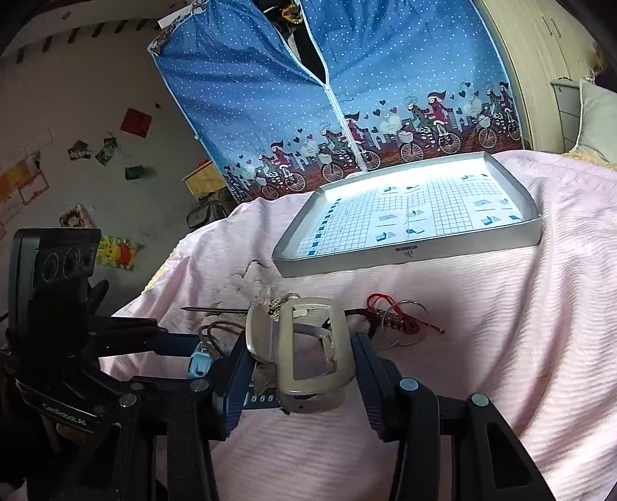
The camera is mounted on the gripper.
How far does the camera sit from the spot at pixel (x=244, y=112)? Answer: 105.0cm.
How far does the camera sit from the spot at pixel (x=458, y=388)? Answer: 12.9cm.
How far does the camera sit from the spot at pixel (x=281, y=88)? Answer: 93.2cm.
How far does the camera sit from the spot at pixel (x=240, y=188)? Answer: 136.8cm.
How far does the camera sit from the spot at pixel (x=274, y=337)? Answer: 11.4cm.
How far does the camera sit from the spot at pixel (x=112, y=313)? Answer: 156.4cm.
